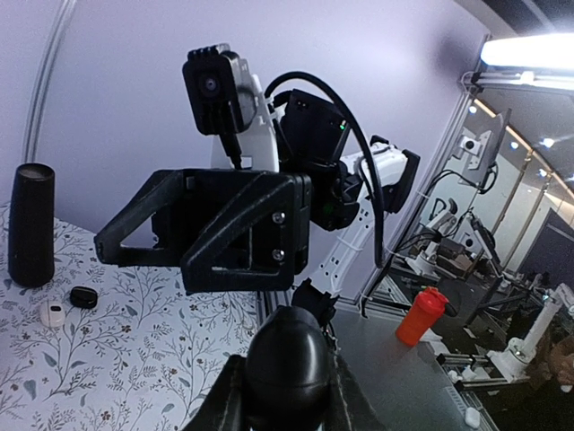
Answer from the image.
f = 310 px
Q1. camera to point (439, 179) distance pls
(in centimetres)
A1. around 75.6 centimetres

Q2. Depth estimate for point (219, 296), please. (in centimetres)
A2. around 67.0 centimetres

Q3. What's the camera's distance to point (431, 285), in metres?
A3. around 1.301 metres

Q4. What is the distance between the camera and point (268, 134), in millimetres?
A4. around 193 millimetres

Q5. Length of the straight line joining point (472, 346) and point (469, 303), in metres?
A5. around 1.130 metres

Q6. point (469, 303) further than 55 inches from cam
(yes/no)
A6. yes

